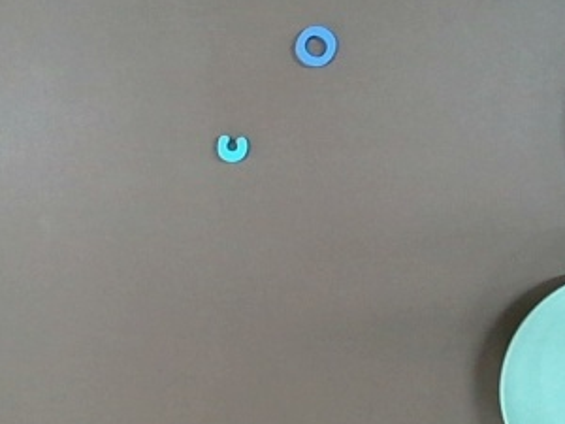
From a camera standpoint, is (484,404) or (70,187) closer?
(70,187)

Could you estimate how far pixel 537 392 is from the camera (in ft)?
2.13

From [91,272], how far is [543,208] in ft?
1.28

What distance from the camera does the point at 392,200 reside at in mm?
635

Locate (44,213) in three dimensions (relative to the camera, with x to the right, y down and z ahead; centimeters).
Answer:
(-20.5, 0.2, 60.9)

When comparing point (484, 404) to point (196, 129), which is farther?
point (484, 404)

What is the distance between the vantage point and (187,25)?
60.8 cm

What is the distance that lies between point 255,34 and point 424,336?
29.5 centimetres

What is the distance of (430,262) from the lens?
25.25 inches

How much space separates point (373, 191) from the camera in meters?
0.63

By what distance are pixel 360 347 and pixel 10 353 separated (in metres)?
0.31

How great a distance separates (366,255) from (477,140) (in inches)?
5.28

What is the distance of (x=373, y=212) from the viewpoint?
63.4 centimetres

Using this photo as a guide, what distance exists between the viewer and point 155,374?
2.058 ft

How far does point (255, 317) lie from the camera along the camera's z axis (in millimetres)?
631

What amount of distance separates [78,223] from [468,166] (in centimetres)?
33.5

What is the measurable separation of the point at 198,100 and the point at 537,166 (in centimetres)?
29.2

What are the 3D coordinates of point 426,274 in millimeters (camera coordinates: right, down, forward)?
(122, 54, 642)

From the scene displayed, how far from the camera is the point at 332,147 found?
627 mm

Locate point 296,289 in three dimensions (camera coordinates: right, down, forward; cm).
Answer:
(1.1, 6.7, 63.3)
